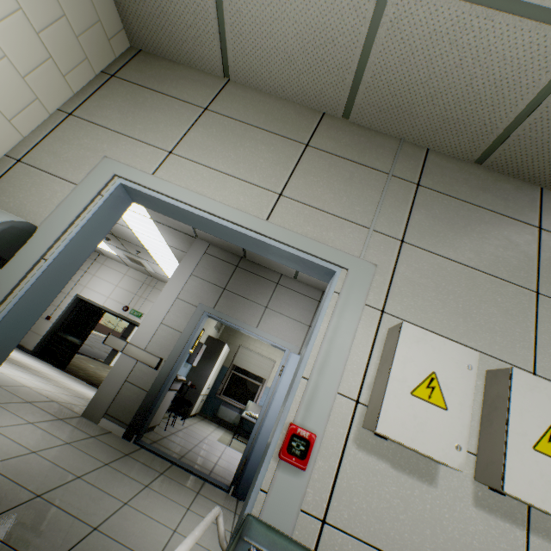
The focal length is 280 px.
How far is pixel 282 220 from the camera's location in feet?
5.60

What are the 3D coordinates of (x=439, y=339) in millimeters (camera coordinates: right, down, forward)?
(772, 302, 1297)

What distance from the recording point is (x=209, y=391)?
8789 millimetres

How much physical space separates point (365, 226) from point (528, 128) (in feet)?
3.74

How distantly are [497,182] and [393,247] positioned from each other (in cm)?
99

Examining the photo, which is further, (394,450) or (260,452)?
(260,452)

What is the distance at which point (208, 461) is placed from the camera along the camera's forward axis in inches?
184

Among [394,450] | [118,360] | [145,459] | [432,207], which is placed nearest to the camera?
[394,450]

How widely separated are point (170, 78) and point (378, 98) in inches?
62.9

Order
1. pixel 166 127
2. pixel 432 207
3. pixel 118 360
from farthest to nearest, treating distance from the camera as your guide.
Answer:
1. pixel 118 360
2. pixel 166 127
3. pixel 432 207

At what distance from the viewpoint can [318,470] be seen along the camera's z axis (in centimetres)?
121

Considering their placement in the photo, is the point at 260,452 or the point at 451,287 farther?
the point at 260,452

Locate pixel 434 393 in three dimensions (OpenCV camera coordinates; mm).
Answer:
(693, 513, 1202)

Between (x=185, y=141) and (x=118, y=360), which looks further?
(x=118, y=360)

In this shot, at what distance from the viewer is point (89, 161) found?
1.81 meters

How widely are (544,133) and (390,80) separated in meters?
0.98

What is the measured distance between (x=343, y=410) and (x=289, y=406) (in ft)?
0.83

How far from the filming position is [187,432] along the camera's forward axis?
5.82m

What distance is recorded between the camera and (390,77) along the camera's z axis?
1742 mm

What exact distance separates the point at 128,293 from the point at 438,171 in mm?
10326

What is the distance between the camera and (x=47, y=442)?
284cm

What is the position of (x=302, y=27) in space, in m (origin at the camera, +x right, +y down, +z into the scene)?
(0.17, -1.53, 1.70)

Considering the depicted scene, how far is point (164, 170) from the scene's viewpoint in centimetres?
181
